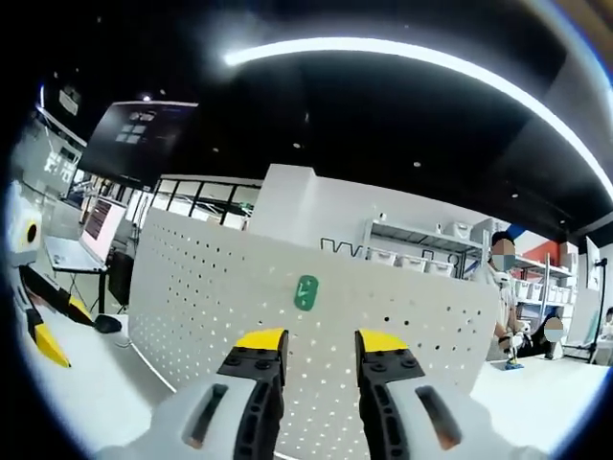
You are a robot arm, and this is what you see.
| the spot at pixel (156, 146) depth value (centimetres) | 46.1 |
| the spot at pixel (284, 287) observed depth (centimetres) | 25.2 |
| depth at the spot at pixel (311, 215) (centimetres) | 296.6 |
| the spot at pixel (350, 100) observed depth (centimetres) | 177.9 |
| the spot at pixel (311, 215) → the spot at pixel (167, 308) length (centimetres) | 271.9 |
